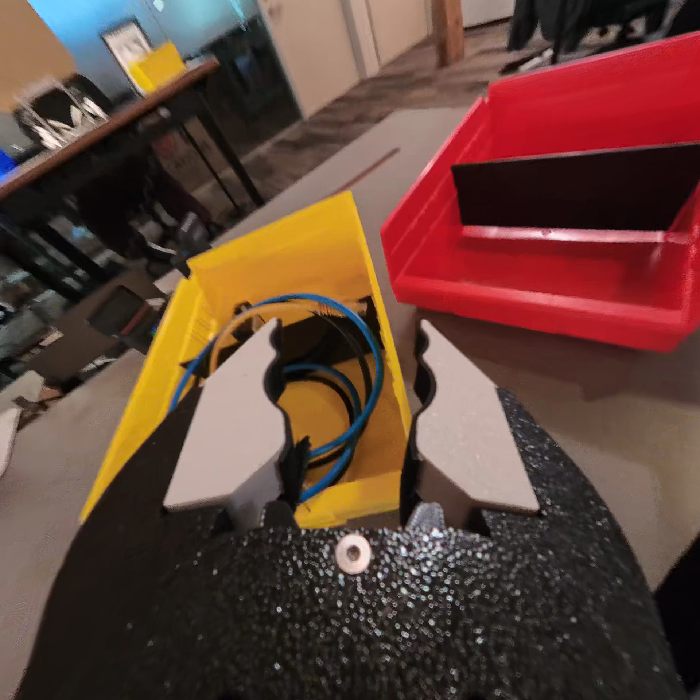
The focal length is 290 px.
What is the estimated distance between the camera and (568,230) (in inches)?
12.15

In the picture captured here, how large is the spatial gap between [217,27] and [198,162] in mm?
1178

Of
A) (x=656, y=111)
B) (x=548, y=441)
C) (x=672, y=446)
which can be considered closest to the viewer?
(x=548, y=441)

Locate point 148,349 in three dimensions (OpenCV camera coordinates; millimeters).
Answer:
(-294, -1, 428)

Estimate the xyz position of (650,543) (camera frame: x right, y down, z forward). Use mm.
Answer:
(168, 108, 164)

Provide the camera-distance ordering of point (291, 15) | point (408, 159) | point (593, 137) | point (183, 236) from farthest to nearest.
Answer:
point (291, 15), point (408, 159), point (183, 236), point (593, 137)

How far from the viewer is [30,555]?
308mm

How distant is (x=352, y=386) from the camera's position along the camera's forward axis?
26.6 centimetres

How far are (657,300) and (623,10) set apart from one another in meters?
2.027

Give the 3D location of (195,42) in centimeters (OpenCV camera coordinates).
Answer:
(-145.4, -290.0, 276.6)

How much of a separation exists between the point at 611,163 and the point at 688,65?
143mm

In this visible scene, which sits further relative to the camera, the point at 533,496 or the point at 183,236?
the point at 183,236

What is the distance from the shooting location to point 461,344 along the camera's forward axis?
27.9 cm

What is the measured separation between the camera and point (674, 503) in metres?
0.170

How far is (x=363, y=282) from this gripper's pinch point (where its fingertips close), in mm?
232

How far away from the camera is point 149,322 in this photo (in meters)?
0.421

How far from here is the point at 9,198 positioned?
3.810ft

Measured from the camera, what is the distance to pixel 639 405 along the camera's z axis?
0.664 ft

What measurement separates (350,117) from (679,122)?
11.399 ft

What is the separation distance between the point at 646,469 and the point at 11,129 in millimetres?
4163

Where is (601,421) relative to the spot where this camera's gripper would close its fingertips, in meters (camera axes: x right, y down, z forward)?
(0.175, 0.065, 0.052)

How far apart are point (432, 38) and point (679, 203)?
17.007ft

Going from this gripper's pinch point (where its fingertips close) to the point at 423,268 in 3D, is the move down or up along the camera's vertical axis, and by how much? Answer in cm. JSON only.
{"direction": "up", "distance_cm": 7.3}

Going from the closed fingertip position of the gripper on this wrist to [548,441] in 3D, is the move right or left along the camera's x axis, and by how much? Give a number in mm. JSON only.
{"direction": "right", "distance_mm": 51}

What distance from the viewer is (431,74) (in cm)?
291.9

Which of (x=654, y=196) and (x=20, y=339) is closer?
(x=654, y=196)

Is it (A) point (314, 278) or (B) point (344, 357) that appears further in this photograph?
(A) point (314, 278)
